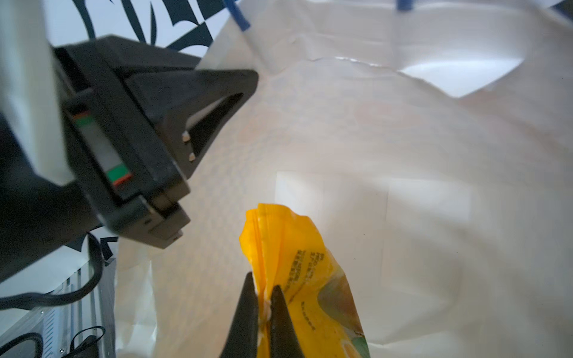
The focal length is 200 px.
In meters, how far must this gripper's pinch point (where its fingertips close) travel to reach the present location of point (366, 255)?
0.235

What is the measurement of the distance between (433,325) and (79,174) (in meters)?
0.357

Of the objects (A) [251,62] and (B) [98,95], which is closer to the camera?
(B) [98,95]

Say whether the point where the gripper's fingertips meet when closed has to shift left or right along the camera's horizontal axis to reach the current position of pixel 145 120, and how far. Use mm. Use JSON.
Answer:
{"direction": "left", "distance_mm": 51}

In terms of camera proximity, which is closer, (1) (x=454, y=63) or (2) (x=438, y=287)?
(1) (x=454, y=63)

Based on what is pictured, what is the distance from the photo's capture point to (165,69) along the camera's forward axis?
0.313 ft

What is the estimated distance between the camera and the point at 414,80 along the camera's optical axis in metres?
0.105

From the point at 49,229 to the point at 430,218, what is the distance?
1.112ft

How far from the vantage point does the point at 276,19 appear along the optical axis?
0.097 meters

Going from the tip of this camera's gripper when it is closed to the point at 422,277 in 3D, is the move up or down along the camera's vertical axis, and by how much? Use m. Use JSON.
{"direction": "down", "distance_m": 0.066}

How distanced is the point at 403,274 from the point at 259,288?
0.892ft

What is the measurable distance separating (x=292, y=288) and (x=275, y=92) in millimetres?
118

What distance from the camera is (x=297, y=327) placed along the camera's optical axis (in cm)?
6.7

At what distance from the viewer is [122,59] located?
85 millimetres

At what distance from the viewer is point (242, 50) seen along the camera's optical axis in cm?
10.8

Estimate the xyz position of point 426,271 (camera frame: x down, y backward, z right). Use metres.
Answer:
(0.110, -0.258, 0.194)

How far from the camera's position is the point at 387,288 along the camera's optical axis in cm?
27.2

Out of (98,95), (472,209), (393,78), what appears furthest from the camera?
(472,209)

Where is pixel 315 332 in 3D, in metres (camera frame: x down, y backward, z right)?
(0.052, -0.073, 0.014)

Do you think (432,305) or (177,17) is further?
(177,17)

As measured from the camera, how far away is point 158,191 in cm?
7.3

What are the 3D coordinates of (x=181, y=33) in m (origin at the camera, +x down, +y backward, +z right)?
(-0.311, -0.456, -0.216)

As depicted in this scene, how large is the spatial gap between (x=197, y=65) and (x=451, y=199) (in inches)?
11.91

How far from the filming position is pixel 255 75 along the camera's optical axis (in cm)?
12.2

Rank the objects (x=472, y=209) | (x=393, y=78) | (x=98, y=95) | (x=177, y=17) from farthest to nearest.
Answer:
1. (x=177, y=17)
2. (x=472, y=209)
3. (x=393, y=78)
4. (x=98, y=95)

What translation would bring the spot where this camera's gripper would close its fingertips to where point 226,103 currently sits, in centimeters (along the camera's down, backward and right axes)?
(-9.6, -3.1, -3.2)

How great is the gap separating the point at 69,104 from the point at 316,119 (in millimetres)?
152
